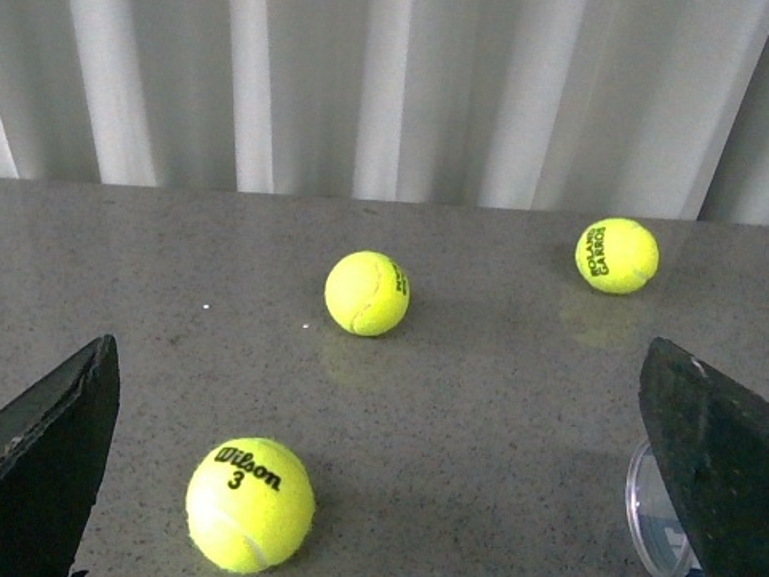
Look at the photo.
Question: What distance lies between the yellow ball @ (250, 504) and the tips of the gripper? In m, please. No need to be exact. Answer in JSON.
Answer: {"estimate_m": 0.26}

